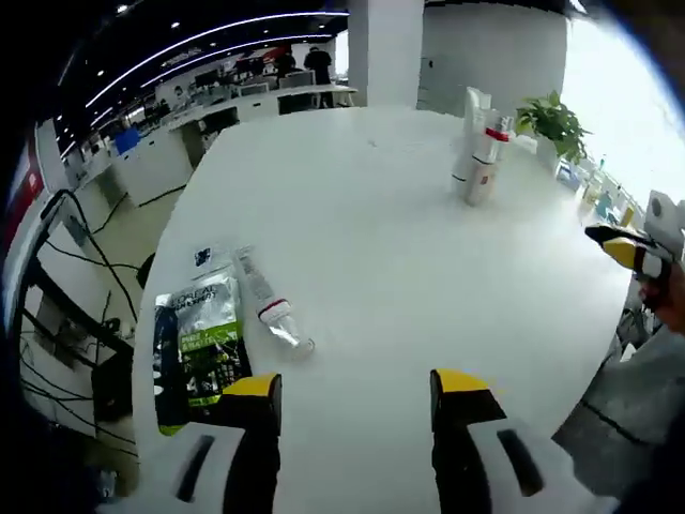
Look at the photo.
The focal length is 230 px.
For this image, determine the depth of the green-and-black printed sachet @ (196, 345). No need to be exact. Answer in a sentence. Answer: It's roughly 16 cm from the lens.
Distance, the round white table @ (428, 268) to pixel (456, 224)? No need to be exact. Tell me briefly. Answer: 10 cm or so.
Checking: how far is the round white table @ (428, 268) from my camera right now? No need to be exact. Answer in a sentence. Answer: It's 23 cm away.
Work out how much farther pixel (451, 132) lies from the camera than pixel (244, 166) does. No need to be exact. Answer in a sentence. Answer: It's 25 cm farther away.
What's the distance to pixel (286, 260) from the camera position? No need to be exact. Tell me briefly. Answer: Looks like 24 cm.
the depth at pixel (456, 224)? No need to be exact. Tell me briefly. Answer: Roughly 29 cm from the viewpoint.
